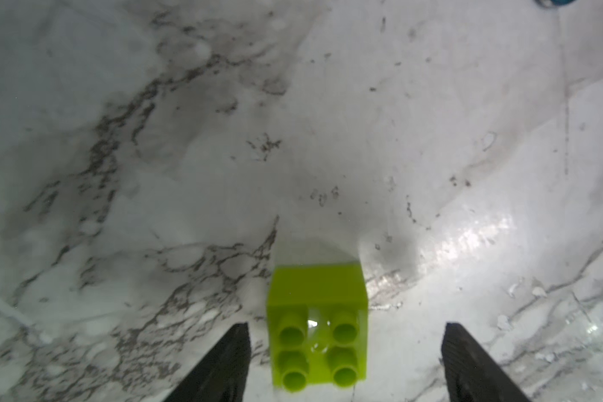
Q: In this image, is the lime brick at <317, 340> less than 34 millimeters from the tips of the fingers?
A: yes
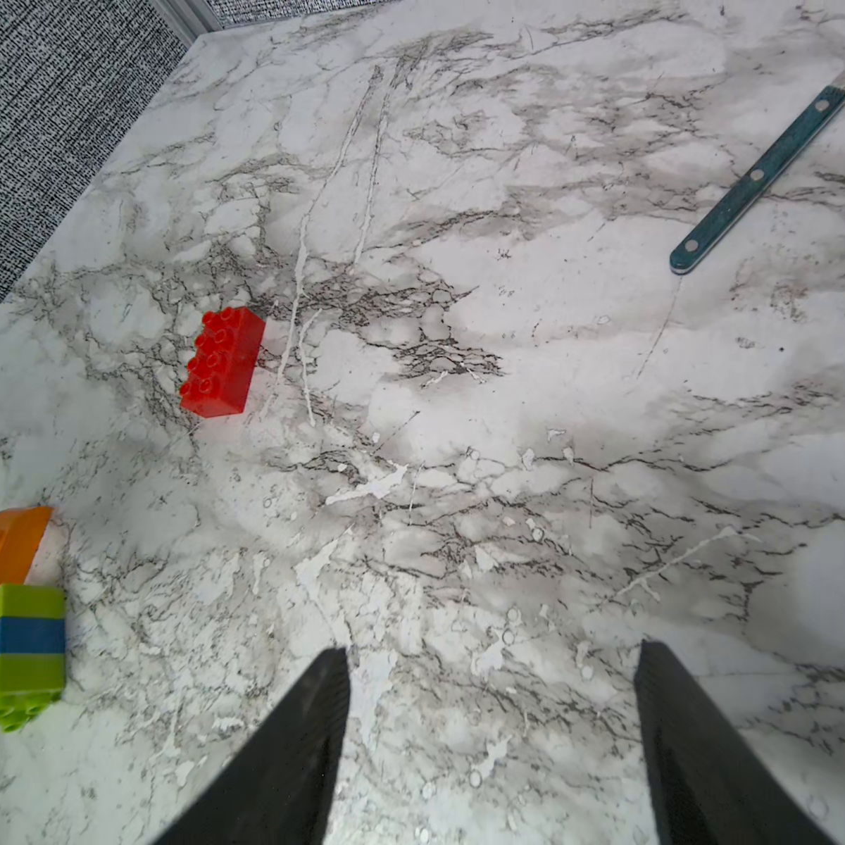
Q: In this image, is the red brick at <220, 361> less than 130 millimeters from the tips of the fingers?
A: no
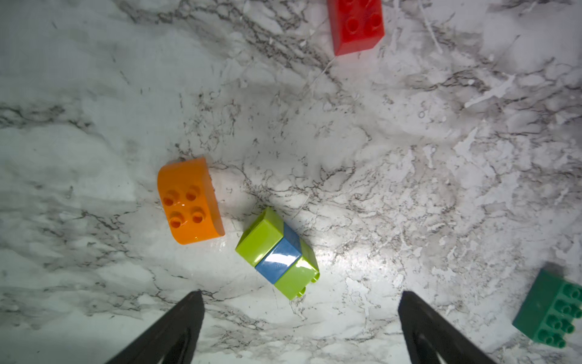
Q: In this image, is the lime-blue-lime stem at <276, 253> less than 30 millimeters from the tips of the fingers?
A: no
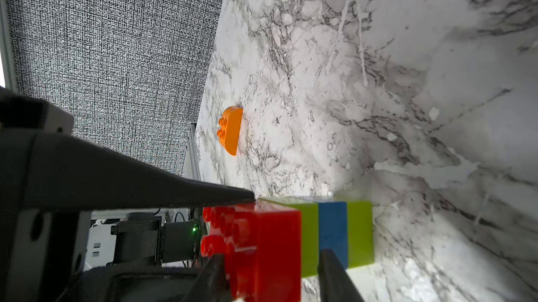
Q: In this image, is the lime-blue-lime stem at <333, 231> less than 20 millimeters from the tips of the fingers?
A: no
